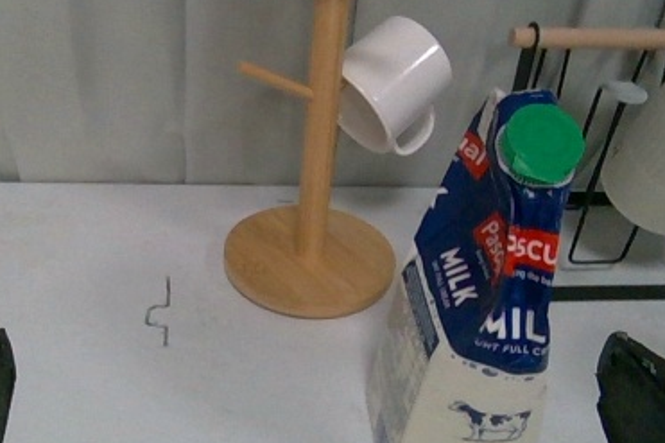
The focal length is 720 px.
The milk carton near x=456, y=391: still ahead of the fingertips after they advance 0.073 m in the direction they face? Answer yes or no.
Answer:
yes
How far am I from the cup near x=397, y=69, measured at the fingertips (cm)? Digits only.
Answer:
38.3
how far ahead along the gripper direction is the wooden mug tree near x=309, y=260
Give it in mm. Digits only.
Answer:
344
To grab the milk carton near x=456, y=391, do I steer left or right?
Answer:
right
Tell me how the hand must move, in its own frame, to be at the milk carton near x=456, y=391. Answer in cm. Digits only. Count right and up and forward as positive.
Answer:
(9.2, -16.6, 15.0)
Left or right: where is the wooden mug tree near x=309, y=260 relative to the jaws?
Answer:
right
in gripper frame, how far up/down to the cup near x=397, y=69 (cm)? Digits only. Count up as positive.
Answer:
-9.5
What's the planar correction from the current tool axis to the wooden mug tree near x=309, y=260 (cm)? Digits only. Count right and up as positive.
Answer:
(5.1, -23.6)
